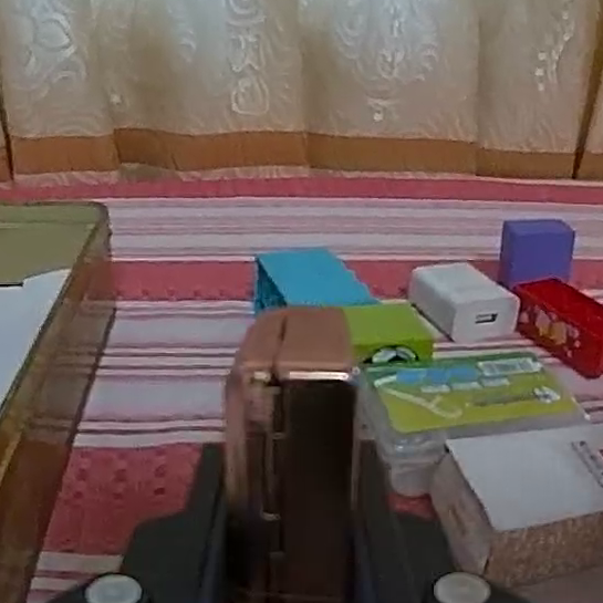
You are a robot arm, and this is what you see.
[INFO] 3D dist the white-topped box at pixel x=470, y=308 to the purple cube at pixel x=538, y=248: 7.6 centimeters
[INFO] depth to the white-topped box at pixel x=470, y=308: 31.4 centimeters
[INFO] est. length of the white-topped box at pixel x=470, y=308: 5.7 centimeters
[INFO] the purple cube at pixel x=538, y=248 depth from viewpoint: 35.9 centimeters
